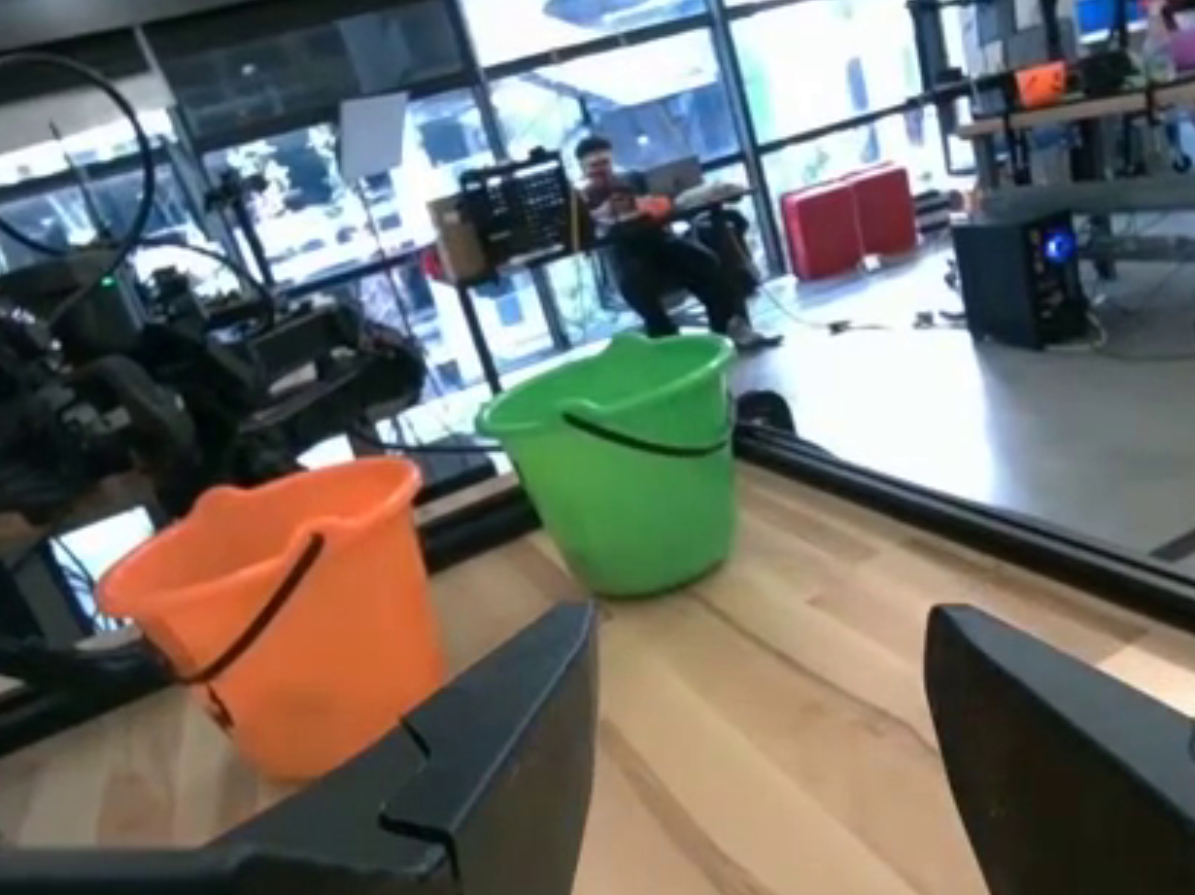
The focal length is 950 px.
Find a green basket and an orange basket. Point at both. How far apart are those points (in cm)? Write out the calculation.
Green basket: at (633, 459), depth ≈ 53.8 cm
Orange basket: at (301, 602), depth ≈ 44.8 cm
Gap in the image plane ≈ 16.7 cm
Depth gap = 53.8 - 44.8 = 9.0 cm
Distance = √(gap in the image plane² + depth gap²) = √(16.7² + 9.0²) = 19.0 cm
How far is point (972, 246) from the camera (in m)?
3.879
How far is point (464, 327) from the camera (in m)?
4.552
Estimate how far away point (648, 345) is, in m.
0.659
